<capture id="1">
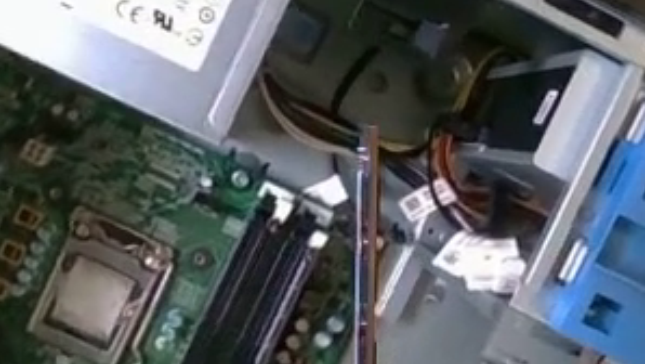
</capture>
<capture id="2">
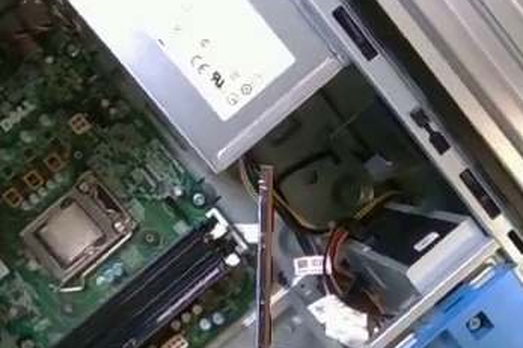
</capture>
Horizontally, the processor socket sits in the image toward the left.
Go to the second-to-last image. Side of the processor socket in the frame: left.
